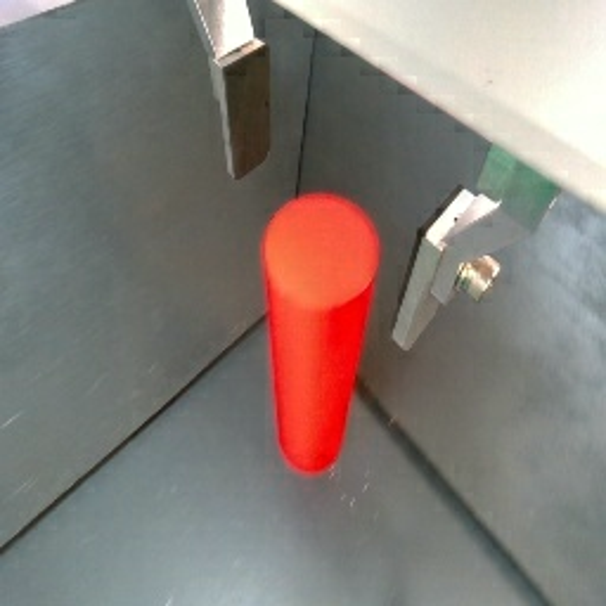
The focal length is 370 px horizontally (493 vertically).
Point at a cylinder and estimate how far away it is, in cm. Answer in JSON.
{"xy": [318, 252], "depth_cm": 15.7}
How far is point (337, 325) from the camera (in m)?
0.15
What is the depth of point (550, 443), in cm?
22.2
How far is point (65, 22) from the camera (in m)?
0.24
